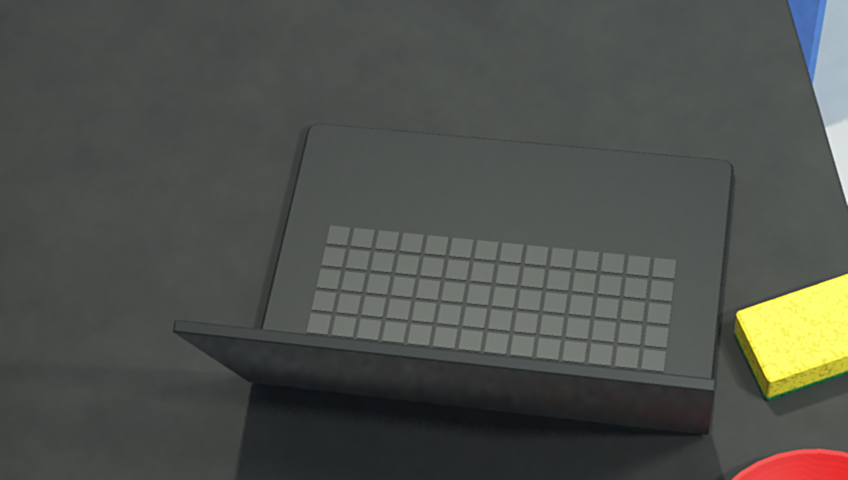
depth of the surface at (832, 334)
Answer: 1.25 metres.
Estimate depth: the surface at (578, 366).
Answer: 1.07 metres.
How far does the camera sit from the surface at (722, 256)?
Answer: 1.31 metres.
